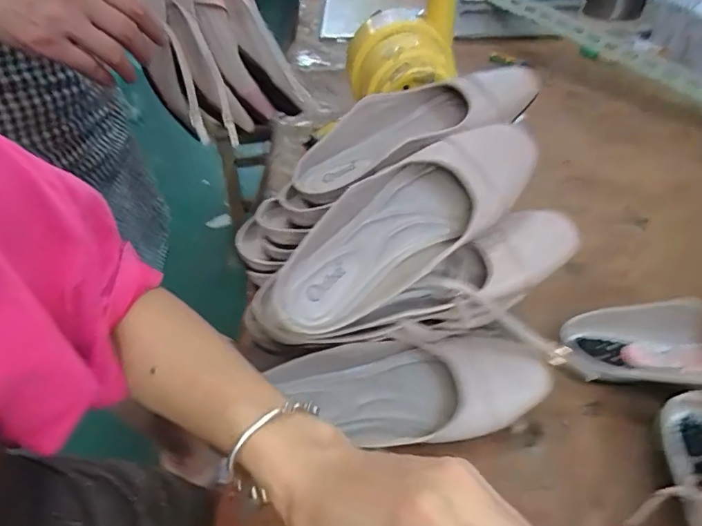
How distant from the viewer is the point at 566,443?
0.40m

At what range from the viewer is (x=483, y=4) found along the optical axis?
104.1 cm

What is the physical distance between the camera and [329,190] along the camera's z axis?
454 millimetres

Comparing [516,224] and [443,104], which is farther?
[443,104]

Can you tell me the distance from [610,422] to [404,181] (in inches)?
10.35

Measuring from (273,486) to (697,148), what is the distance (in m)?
0.78

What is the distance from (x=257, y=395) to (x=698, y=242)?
0.55m

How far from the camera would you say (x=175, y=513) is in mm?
431

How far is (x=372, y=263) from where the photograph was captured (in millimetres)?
406

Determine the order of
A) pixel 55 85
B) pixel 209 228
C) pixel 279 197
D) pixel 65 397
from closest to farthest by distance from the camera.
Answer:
1. pixel 65 397
2. pixel 279 197
3. pixel 55 85
4. pixel 209 228

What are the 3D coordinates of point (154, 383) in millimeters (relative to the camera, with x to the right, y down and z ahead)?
(-121, 74, 303)

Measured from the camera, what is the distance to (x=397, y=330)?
0.39m

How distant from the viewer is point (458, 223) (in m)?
0.41

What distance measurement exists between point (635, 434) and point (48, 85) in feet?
2.21

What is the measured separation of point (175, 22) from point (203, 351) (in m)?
0.38

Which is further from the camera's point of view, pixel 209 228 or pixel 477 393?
pixel 209 228

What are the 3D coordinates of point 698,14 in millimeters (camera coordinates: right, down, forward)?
(681, -487, 966)

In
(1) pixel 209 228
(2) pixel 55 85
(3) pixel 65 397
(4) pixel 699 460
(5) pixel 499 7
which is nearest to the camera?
(3) pixel 65 397

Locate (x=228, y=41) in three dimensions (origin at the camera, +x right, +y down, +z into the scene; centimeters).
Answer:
(-13.9, -25.2, 56.0)

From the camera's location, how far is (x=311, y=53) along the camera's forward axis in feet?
3.58

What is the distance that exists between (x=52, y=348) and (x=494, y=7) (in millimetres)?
1083

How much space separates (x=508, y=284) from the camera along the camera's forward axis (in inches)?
14.59

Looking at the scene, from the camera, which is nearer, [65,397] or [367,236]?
[65,397]
